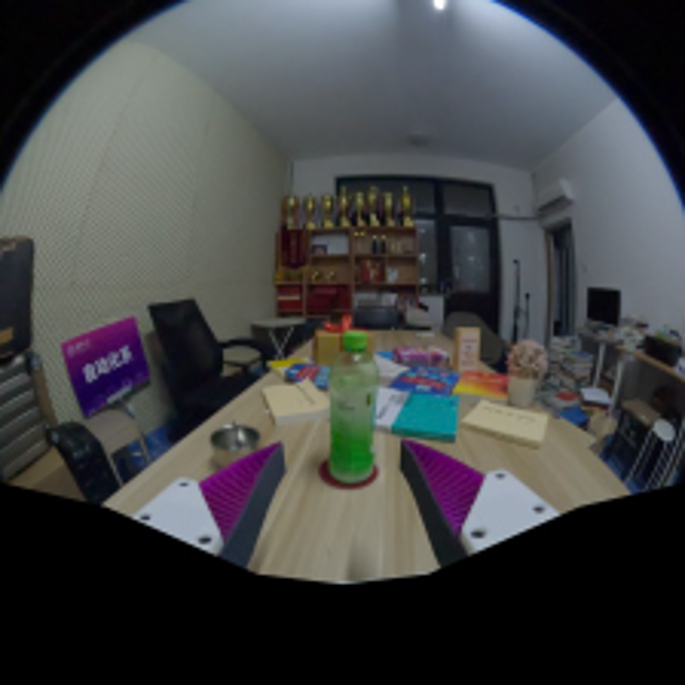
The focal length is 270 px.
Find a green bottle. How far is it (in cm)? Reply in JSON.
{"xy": [353, 414], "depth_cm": 30.8}
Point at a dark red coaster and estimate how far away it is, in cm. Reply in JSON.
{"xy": [350, 484], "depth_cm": 33.5}
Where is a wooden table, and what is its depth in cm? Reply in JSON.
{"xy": [322, 527], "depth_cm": 25.3}
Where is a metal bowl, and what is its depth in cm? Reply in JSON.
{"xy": [236, 441], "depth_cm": 34.6}
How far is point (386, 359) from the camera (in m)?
0.93
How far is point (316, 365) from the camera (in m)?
0.86
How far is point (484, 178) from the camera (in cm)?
290.3
